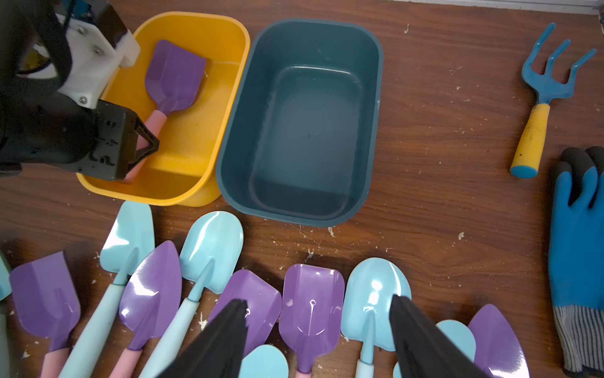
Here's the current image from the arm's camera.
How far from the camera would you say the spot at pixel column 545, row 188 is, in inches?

11.0

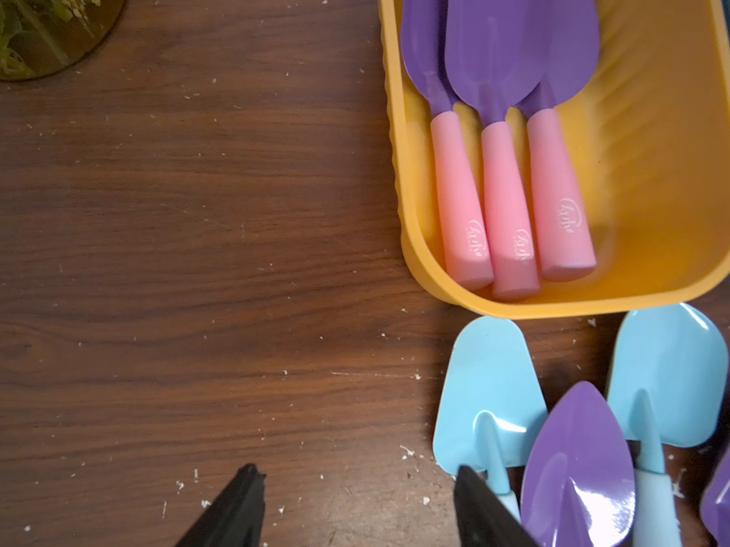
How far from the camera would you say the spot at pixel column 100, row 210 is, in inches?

7.5

